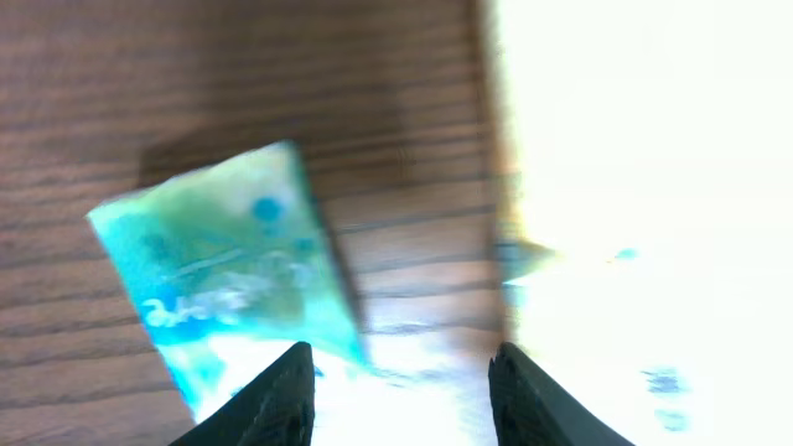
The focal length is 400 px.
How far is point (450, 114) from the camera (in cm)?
13.6
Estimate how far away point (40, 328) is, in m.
0.124
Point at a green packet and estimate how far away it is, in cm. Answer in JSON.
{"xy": [213, 237], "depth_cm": 10.0}
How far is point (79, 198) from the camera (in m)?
0.120
